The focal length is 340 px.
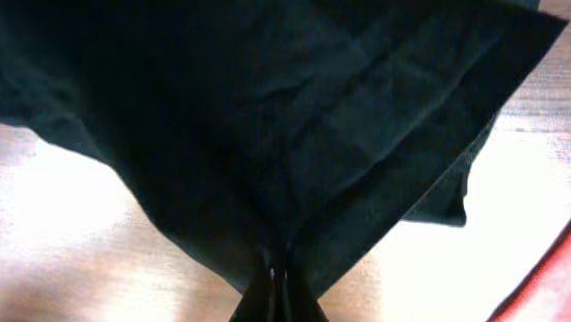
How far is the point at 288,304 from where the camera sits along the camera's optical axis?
71 millimetres

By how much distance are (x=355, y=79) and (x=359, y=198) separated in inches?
2.72

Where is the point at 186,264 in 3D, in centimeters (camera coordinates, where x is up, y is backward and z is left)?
(-9.1, -29.6, 8.8)

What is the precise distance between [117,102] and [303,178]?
123mm

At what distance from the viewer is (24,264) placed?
341 millimetres

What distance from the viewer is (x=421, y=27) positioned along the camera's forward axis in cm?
17.2

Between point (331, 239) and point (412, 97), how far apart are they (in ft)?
0.31

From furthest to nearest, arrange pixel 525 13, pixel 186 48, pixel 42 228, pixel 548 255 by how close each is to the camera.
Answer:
pixel 42 228 > pixel 548 255 > pixel 186 48 > pixel 525 13

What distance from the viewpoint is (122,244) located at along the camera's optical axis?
29.9cm

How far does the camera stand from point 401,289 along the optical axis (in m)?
0.27

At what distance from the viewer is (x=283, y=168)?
0.21m

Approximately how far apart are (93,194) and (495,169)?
298 millimetres

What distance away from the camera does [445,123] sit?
0.617 ft

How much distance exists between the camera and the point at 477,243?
235 millimetres

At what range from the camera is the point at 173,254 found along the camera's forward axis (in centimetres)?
29.3

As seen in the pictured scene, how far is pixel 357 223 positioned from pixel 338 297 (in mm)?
111

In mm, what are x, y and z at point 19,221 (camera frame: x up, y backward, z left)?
(-57, -310, 252)

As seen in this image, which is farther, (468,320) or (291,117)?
(468,320)

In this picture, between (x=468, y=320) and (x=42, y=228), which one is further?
(x=42, y=228)

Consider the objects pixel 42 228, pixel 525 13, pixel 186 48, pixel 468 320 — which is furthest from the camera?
pixel 42 228

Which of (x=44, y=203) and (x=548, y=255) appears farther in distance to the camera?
(x=44, y=203)

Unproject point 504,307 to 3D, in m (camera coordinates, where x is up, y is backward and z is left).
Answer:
(-0.111, -0.257, -0.167)

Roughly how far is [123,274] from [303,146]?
0.23 m
